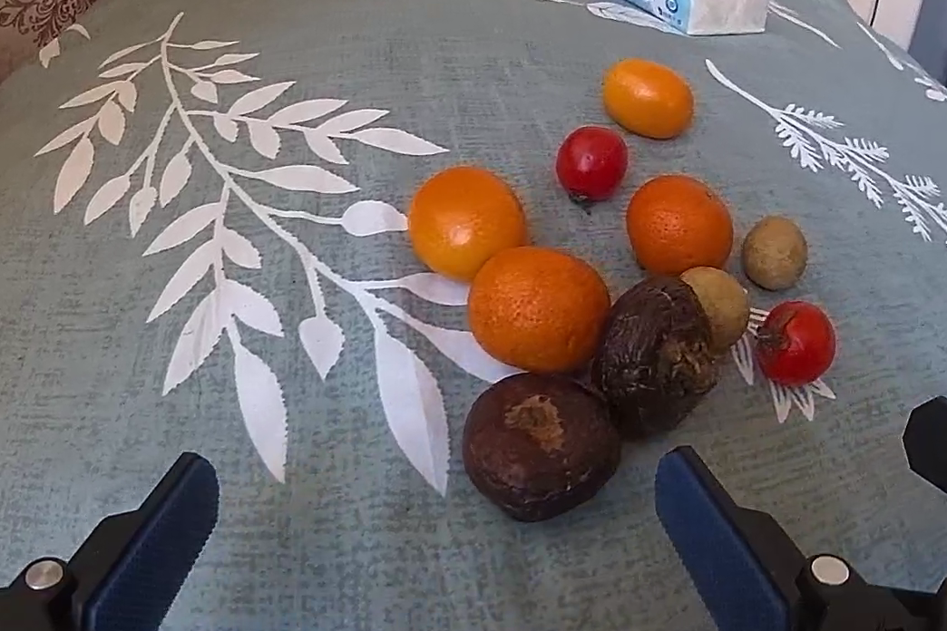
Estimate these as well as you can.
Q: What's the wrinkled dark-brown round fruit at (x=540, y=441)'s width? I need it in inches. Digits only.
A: 1.4
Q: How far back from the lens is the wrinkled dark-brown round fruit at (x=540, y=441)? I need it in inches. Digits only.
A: 4.9
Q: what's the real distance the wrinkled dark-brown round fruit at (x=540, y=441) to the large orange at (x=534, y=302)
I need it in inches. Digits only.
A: 1.4
